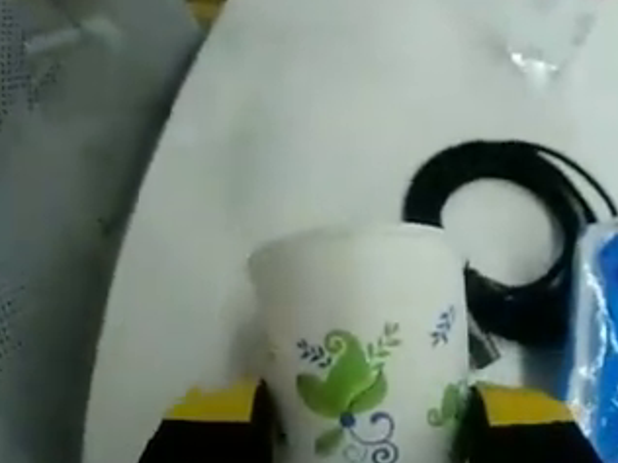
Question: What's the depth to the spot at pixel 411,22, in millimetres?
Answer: 288 millimetres.

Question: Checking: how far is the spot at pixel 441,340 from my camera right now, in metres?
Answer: 0.09 metres.

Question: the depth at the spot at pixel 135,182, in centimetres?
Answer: 23 centimetres.

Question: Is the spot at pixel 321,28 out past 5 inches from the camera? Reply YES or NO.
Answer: YES.

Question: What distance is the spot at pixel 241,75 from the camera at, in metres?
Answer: 0.25 metres.

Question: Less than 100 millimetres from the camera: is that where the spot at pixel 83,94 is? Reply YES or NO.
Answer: NO.

